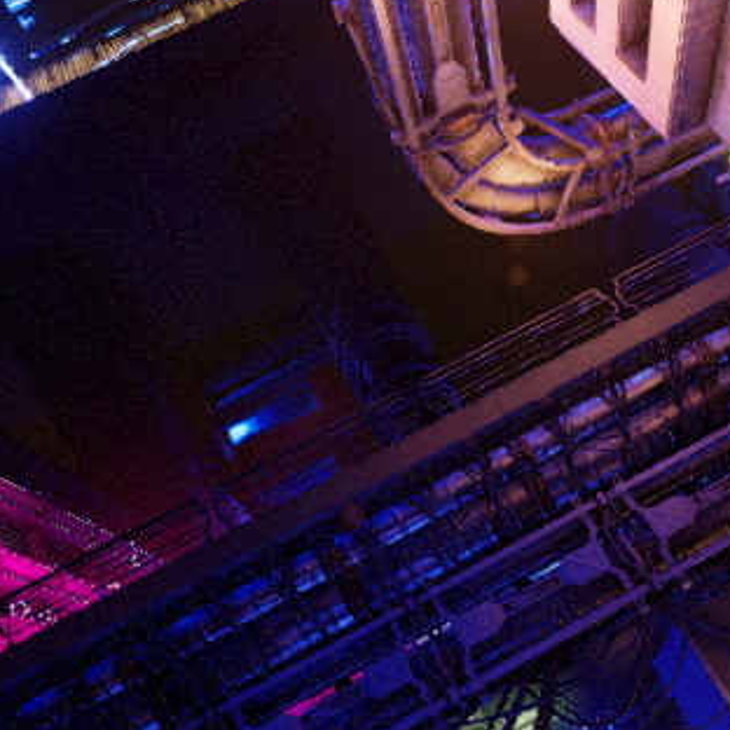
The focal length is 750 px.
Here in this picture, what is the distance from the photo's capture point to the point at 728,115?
9.96m

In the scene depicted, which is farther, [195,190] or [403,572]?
[195,190]

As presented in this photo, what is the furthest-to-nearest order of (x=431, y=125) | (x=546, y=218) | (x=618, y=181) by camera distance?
(x=546, y=218) > (x=618, y=181) > (x=431, y=125)

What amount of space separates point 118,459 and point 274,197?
2756cm

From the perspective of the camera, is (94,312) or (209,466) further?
(94,312)

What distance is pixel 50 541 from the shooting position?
44828 millimetres

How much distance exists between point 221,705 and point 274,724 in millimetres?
1338

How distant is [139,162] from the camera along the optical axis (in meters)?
67.4

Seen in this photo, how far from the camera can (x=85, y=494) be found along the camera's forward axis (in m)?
62.8

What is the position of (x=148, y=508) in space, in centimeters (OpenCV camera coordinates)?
(-1882, 1286, 6898)

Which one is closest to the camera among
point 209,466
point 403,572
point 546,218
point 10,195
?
point 403,572

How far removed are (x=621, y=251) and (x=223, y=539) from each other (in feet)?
177

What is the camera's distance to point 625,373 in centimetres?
1764

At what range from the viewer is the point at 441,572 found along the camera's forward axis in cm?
1775

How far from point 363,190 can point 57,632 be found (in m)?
66.8

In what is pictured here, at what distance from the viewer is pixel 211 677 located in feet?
57.9

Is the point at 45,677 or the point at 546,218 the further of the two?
the point at 546,218

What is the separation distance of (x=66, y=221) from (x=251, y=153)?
55.7ft

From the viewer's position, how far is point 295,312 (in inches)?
3038

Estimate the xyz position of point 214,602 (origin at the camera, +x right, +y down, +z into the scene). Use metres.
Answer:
(-3.18, 5.18, 16.66)

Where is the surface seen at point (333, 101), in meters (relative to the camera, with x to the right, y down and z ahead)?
(-2.48, -23.82, 69.07)

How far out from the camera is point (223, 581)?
683 inches

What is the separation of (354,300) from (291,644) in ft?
158
